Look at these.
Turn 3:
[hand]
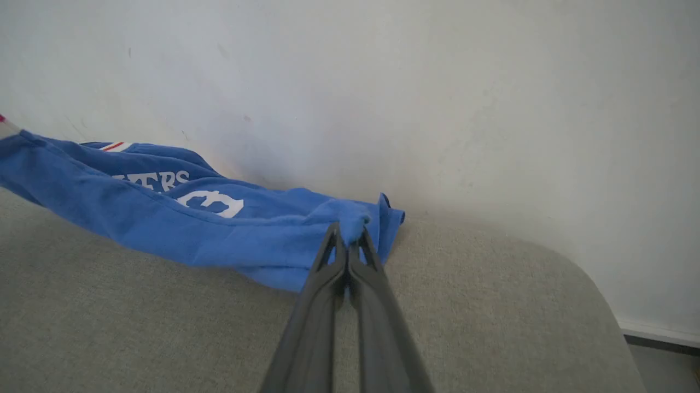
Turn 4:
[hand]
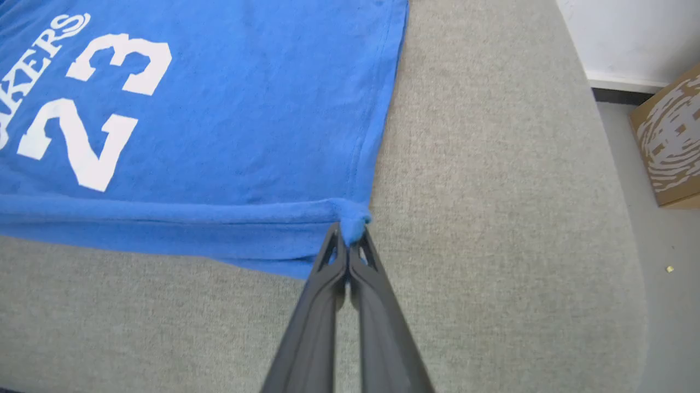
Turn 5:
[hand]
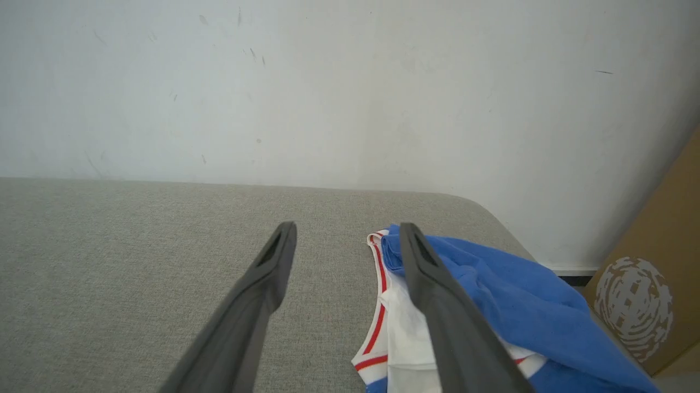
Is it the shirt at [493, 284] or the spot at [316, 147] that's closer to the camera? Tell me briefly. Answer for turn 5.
The closer one is the shirt at [493, 284].
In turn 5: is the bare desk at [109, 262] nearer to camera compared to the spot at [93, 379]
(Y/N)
N
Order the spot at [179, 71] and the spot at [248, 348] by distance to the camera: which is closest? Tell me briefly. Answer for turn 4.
The spot at [248, 348] is closest.
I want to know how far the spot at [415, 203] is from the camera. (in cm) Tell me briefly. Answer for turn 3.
It's 39.1 centimetres away.
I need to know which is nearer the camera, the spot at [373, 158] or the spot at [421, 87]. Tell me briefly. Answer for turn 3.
The spot at [421, 87] is in front.
